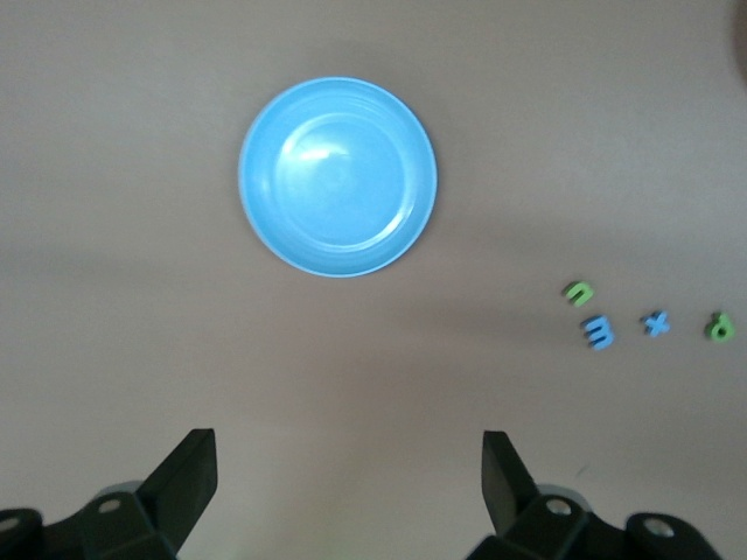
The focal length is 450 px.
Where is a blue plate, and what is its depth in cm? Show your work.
Location: (339, 160)
Edge pixels: (337, 77), (337, 275)
Apparent size = 275 − 77 = 198 px
Actual size ≈ 19.8 cm
Distance = focal length × actual size ÷ apparent size = 450 × 19.8 ÷ 198 = 45.0 cm
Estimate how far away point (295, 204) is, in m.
0.485
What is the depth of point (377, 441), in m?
0.563
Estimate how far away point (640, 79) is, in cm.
45.9
